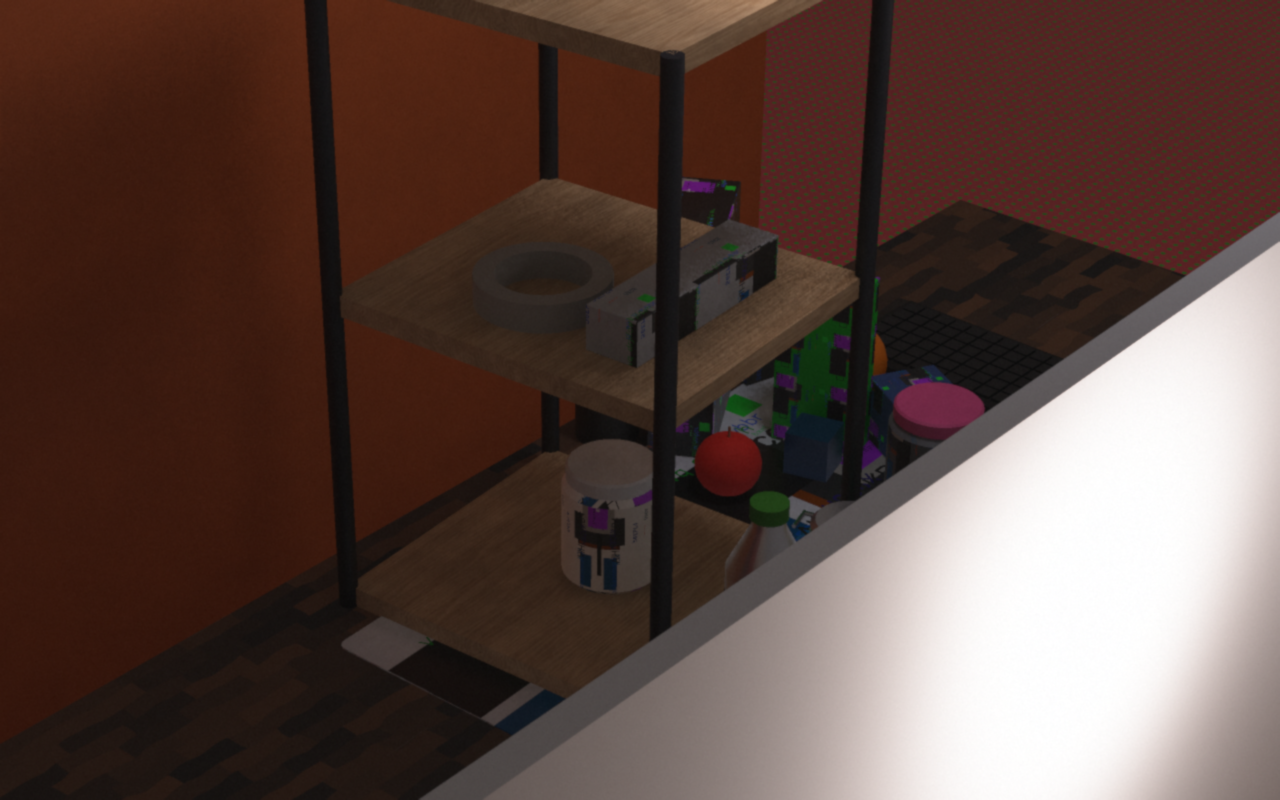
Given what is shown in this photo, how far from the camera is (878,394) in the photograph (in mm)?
2196

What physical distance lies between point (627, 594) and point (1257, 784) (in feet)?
1.715

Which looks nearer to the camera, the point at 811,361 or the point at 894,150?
the point at 811,361

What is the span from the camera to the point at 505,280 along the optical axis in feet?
6.107

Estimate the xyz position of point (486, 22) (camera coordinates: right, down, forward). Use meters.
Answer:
(-0.105, -0.259, 1.643)

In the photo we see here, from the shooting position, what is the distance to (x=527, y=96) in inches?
98.90

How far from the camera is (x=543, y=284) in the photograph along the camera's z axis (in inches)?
73.55

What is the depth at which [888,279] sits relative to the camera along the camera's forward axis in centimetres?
252.7

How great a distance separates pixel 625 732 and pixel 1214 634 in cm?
67.6

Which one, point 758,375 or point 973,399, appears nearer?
point 973,399

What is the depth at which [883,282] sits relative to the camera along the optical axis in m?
2.521

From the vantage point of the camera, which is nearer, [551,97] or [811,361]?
[551,97]

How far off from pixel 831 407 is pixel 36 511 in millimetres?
728

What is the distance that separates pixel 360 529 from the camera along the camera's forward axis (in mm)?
2536

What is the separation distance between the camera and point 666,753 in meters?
1.102

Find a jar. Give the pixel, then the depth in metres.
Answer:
[607, 516], 1.932 metres

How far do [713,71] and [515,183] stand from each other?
0.337 metres

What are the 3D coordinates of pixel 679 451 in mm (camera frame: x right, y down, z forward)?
(36, 47, 2200)
